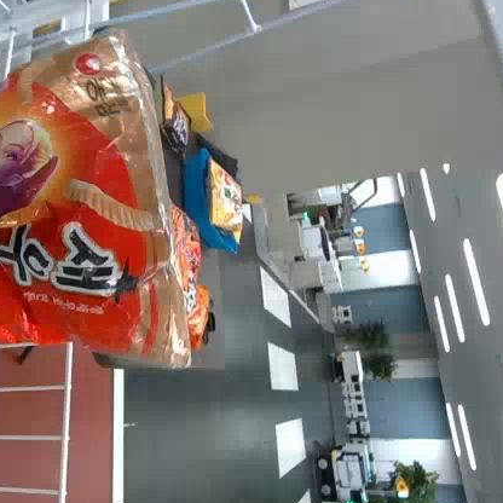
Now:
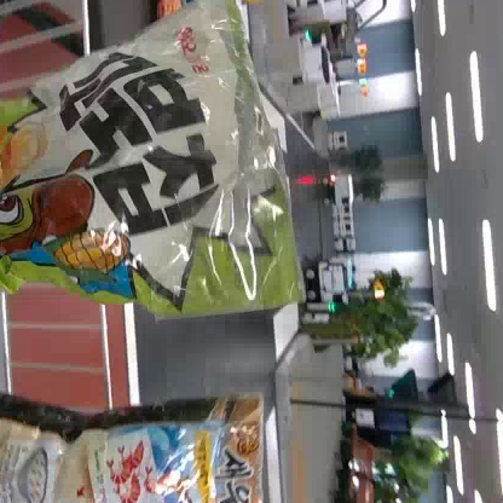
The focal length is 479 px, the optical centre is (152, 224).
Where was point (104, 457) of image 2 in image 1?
out of view
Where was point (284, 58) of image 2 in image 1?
[285, 239]
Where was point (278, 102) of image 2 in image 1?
[281, 278]
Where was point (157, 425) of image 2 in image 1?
out of view
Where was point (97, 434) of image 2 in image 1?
out of view
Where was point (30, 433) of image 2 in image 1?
out of view
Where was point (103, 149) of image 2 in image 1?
out of view
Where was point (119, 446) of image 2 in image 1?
out of view
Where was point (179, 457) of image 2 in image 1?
out of view
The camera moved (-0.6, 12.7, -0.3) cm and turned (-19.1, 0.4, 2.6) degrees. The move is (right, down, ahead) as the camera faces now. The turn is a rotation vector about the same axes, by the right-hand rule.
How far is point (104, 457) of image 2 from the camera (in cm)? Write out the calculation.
In image 1: out of view, so can't triangulate
Depth by eye ≈ 22.1 cm
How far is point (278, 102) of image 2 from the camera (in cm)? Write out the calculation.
In image 1: (281, 278)
Lens distortion: small
With the camera's turn undone = (281, 278) rotated by (19.1, -0.4, -2.6) degrees = (279, 110)
Disparity in y = 110 - 102 = 8 px, too small to triangulate
Depth by eye ≈ 685.3 cm
